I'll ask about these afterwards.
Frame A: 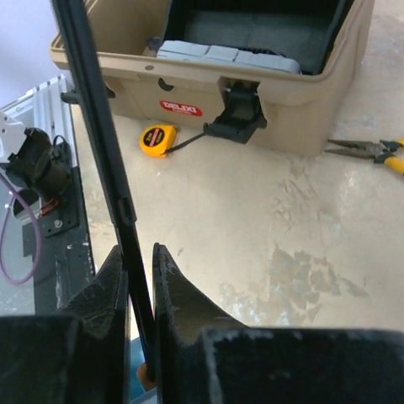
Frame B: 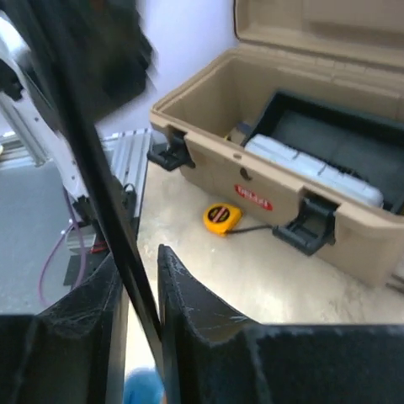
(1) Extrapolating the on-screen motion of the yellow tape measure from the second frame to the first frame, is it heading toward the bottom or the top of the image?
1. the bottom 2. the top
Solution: 2
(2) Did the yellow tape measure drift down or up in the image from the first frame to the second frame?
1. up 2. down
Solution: 2
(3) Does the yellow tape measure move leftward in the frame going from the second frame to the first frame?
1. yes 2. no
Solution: 1
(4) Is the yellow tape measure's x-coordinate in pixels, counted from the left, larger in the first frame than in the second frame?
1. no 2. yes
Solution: 1
